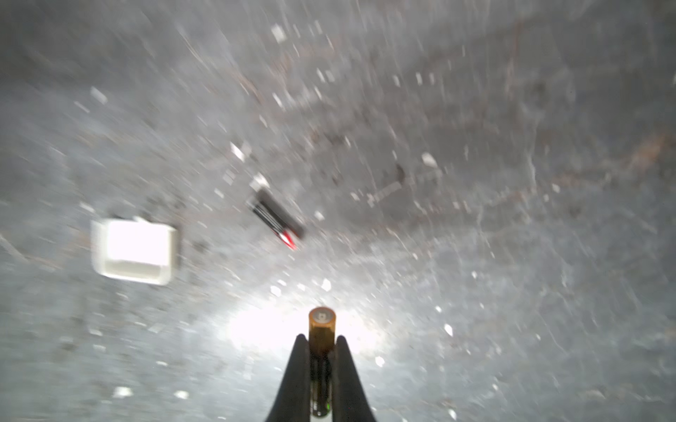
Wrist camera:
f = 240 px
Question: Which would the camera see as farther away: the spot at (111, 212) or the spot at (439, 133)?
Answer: the spot at (111, 212)

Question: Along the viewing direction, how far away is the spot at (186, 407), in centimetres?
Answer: 18.6 centimetres

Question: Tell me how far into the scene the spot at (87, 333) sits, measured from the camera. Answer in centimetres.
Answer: 19.1 centimetres

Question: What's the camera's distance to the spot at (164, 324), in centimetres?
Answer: 18.2 centimetres

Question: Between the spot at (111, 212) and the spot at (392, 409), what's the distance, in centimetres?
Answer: 24.7 centimetres

